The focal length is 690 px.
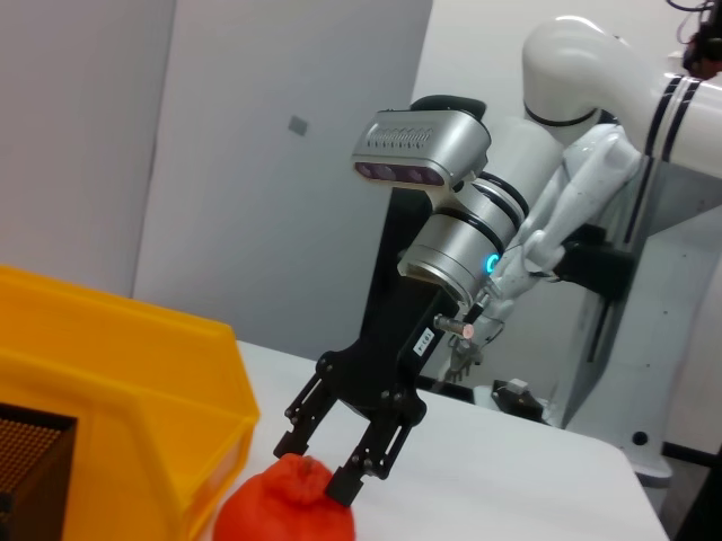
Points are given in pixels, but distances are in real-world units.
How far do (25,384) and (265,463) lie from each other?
0.760 ft

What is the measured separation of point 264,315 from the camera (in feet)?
3.31

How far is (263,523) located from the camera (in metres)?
0.40

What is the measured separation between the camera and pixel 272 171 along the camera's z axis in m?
0.94

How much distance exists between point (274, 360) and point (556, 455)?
31.7 cm

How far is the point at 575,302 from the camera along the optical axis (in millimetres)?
2475

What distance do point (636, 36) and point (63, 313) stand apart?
248.1 centimetres

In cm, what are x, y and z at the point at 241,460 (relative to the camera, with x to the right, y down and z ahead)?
(-7.8, 13.2, 48.4)

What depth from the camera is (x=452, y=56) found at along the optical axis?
2364 millimetres

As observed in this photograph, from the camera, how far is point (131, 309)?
492mm

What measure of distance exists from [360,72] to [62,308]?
605 millimetres

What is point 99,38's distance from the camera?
0.68 meters

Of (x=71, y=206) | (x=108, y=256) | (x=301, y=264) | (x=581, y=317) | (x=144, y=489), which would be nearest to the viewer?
(x=144, y=489)

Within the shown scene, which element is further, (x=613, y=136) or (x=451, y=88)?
(x=451, y=88)

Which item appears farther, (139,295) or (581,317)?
(581,317)

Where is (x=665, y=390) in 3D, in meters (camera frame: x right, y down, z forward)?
(0.870, 0.328, 1.938)

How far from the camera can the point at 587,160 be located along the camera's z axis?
184.0 centimetres

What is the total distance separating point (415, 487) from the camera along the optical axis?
0.57 meters

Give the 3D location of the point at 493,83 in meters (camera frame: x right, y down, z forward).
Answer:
(0.486, -0.659, 2.397)

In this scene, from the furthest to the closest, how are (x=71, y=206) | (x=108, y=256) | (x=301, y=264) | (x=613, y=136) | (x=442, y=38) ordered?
(x=442, y=38), (x=613, y=136), (x=301, y=264), (x=108, y=256), (x=71, y=206)

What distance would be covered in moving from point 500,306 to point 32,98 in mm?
1522

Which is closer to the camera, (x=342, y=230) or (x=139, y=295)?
(x=139, y=295)

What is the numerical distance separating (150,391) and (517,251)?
158.9 cm
